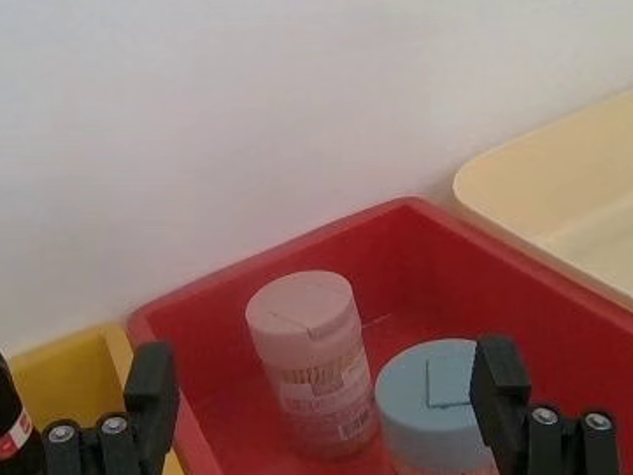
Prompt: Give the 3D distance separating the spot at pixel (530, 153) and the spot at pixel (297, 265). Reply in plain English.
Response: The estimated distance from the spot at pixel (297, 265) to the spot at pixel (530, 153) is 167 millimeters.

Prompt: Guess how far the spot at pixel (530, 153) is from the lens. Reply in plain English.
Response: In camera coordinates, the spot at pixel (530, 153) has a depth of 441 millimeters.

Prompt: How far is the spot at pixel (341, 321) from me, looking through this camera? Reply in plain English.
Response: Looking through the camera, the spot at pixel (341, 321) is about 302 millimeters away.

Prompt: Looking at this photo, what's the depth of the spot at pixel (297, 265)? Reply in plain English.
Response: Relative to the camera, the spot at pixel (297, 265) sits at a depth of 393 millimeters.

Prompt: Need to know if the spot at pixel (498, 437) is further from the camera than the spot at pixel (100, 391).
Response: No

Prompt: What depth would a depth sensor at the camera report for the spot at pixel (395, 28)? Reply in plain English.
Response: The spot at pixel (395, 28) sits 393 millimeters from the camera.

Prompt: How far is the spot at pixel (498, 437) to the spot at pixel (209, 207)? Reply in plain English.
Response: distance from the spot at pixel (498, 437) to the spot at pixel (209, 207) is roughly 244 millimeters

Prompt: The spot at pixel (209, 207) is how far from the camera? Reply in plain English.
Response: The spot at pixel (209, 207) appears at a camera distance of 367 millimeters.

